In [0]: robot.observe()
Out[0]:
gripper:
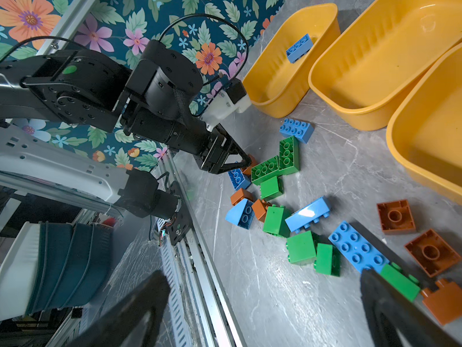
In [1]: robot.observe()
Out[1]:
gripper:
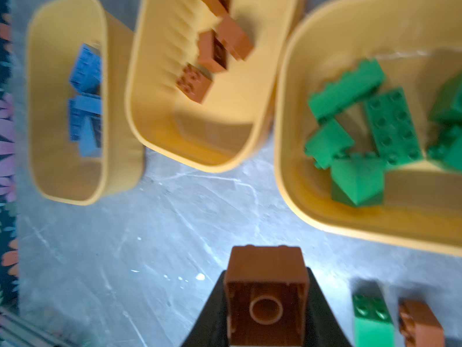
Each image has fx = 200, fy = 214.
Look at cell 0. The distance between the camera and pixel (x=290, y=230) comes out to 27.5cm.
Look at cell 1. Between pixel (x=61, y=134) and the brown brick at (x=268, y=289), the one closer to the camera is the brown brick at (x=268, y=289).
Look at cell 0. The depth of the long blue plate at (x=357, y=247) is 21.4cm.
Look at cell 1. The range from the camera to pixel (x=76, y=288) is 42.0cm.
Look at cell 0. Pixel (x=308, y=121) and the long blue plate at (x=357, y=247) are 23.4cm apart.
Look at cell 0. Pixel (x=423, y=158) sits 20.6cm from the camera.
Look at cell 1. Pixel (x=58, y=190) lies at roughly 32.5cm from the camera.
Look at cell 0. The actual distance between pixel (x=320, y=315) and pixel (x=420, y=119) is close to 26.1cm.
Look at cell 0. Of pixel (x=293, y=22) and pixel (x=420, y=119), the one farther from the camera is pixel (x=293, y=22).
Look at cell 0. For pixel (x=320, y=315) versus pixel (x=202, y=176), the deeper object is pixel (x=202, y=176).
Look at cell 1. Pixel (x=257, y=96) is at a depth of 22.6cm.
